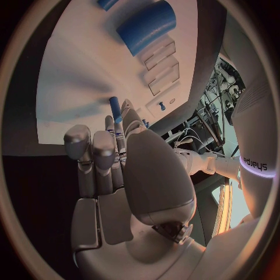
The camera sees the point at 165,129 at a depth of 23.5 inches.
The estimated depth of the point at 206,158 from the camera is 15.3 inches.
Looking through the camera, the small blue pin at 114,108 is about 5.1 inches away.
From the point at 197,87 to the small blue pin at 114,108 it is 12.8 inches.
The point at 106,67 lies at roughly 3.6 inches from the camera.
